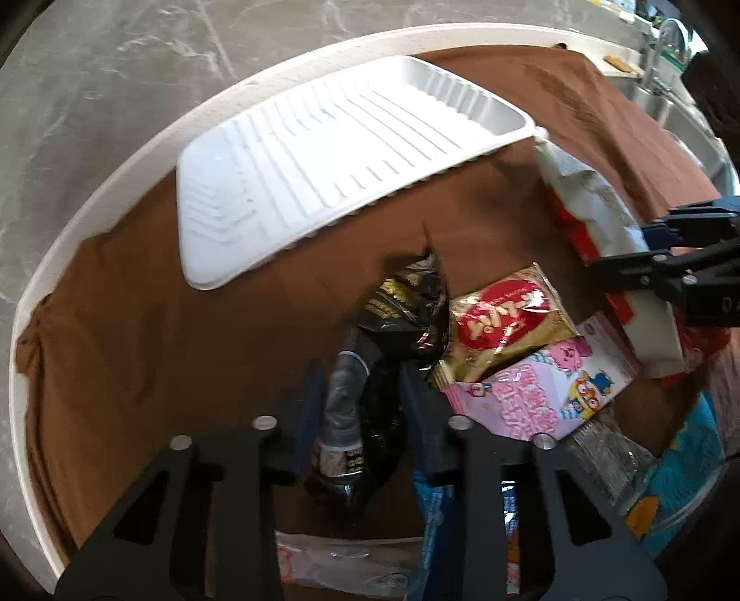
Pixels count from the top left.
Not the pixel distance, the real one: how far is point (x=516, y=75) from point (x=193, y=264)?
approx. 44.5 centimetres
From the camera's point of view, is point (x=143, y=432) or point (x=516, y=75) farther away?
point (x=516, y=75)
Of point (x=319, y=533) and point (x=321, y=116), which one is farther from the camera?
point (x=321, y=116)
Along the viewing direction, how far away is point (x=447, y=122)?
approx. 22.9 centimetres
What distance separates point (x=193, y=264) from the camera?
approx. 16.8 centimetres
